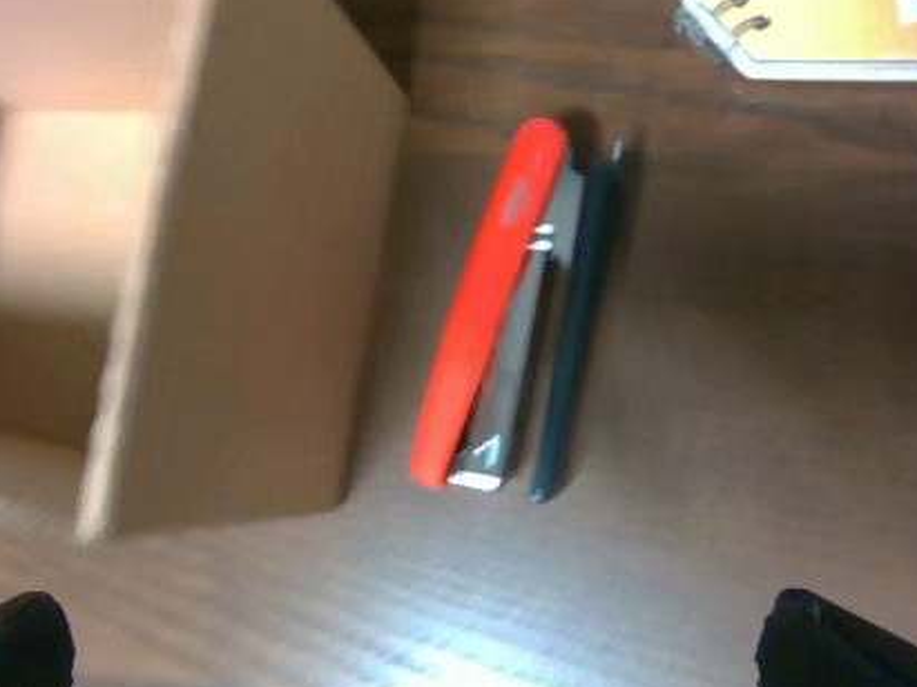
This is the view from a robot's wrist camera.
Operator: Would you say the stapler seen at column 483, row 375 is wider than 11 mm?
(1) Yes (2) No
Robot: (1) Yes
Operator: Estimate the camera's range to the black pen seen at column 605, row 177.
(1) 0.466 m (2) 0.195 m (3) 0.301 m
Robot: (2) 0.195 m
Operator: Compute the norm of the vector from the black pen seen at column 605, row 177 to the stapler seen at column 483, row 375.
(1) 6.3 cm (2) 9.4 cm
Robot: (1) 6.3 cm
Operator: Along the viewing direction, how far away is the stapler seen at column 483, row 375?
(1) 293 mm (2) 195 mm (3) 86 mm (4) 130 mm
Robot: (2) 195 mm
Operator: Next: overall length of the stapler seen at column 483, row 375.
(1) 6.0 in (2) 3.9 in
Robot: (2) 3.9 in
